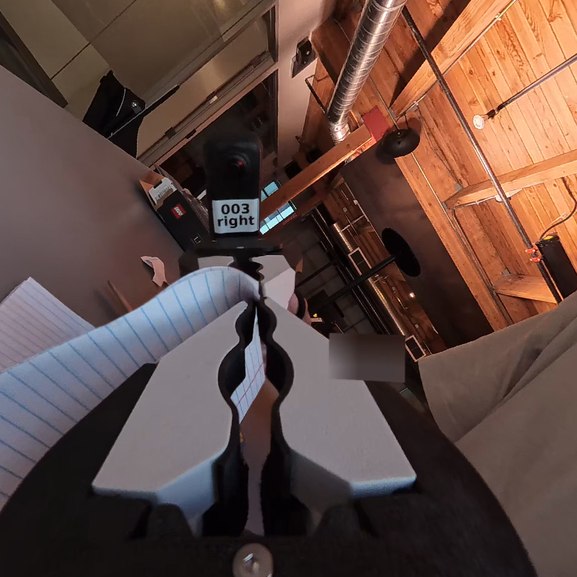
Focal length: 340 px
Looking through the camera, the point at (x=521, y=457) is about 0.3 m away.
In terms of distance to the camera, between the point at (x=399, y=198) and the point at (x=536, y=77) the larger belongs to the point at (x=399, y=198).
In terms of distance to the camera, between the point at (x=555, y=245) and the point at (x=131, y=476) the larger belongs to the point at (x=555, y=245).
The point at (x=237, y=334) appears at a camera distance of 0.1 m.
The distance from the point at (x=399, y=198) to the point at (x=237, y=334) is 5.0 m.
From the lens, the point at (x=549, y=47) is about 2.7 m away.
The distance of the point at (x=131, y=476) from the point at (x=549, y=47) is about 3.6 m.
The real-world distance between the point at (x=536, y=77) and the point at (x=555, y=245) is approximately 1.3 m.
